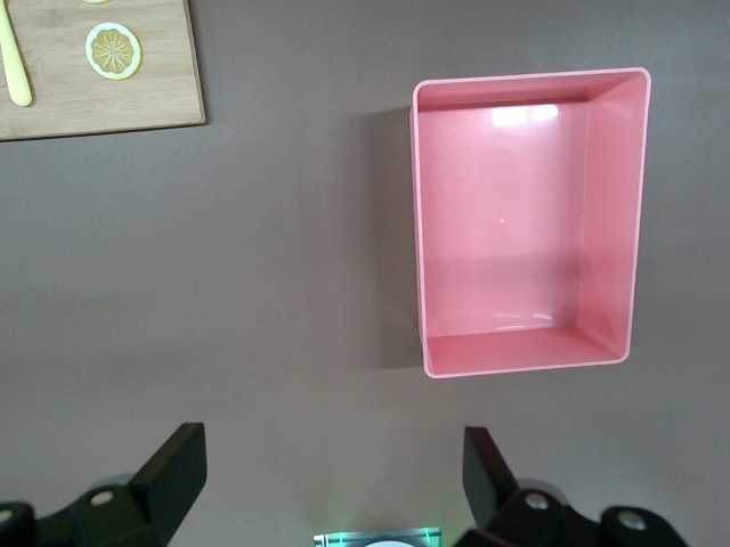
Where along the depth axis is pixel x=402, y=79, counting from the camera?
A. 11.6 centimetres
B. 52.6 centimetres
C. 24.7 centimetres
B.
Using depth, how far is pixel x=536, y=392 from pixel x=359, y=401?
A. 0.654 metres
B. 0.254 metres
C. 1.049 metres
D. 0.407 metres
B.
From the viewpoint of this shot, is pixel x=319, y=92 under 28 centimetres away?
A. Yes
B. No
B.
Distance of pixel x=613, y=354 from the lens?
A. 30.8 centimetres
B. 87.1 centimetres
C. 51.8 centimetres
C.
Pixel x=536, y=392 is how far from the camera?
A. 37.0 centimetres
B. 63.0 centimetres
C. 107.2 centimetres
B.
